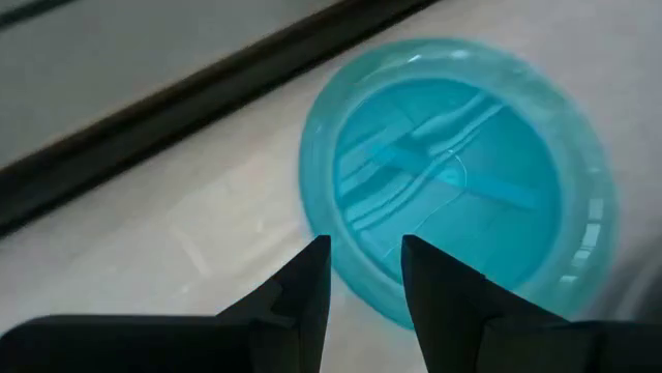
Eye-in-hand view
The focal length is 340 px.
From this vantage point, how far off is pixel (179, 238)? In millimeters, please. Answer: About 151 millimeters
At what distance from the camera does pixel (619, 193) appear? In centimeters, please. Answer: About 18.1 centimeters
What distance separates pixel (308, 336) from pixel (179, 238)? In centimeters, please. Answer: About 10.9 centimeters
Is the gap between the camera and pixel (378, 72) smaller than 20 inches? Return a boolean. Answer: True
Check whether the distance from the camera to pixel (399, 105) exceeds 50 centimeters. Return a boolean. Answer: False
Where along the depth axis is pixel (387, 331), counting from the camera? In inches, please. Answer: About 5.8 inches
